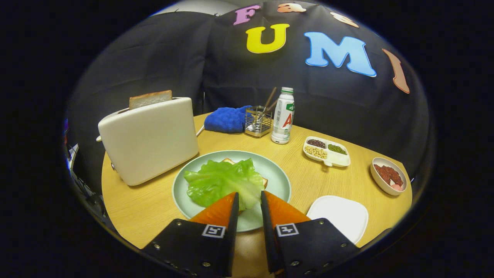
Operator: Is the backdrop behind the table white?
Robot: No, the backdrop behind the table is dark.
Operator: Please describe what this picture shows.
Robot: A two-fingered gripper reaches over a round wooden table holding a toaster, a plate of lettuce, a bottle, a blue cloth and several small dishes, with colourful letters on the dark backdrop behind.
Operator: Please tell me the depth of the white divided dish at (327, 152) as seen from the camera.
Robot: 34.1 cm
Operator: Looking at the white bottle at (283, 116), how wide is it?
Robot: 5.9 cm
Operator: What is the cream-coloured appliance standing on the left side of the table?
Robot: A toaster
